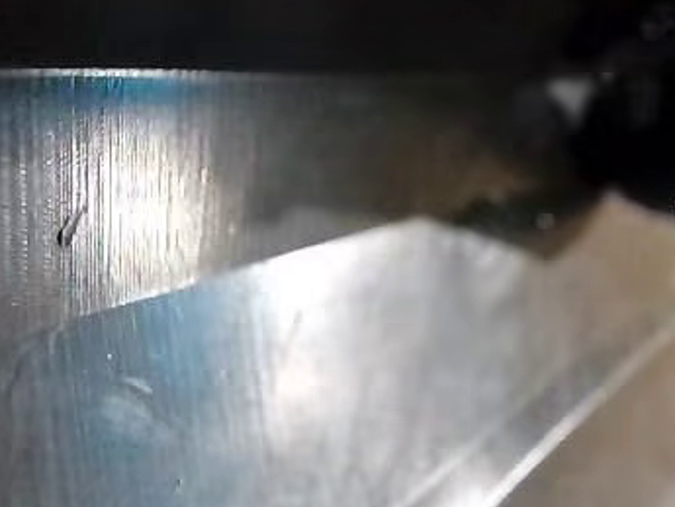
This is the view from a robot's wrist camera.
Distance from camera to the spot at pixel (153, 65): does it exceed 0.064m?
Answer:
Yes.
